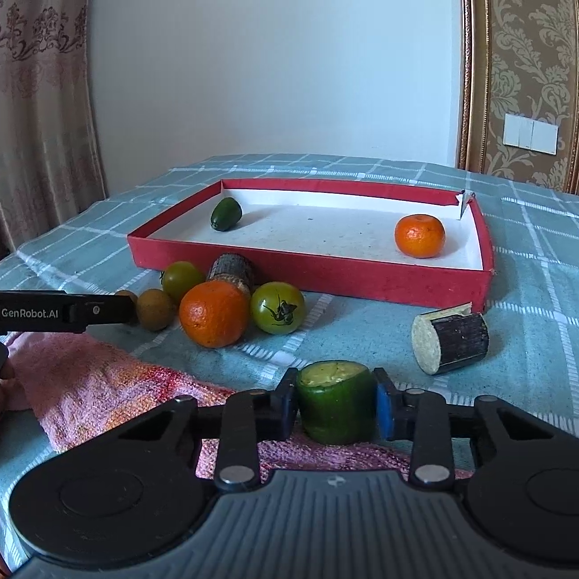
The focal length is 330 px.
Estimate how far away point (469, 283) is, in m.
0.205
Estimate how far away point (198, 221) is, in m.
0.363
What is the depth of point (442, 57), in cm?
70.0
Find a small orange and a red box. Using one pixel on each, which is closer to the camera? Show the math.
Small orange: at (418, 234), depth ≈ 26.7 cm
Red box: at (356, 260), depth ≈ 21.4 cm
Comparison: 21.4 < 26.7
Closer to the camera: red box
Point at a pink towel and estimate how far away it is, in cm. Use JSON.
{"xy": [82, 386], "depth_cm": 13.7}
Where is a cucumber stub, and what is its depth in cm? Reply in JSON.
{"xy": [337, 390], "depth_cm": 12.5}
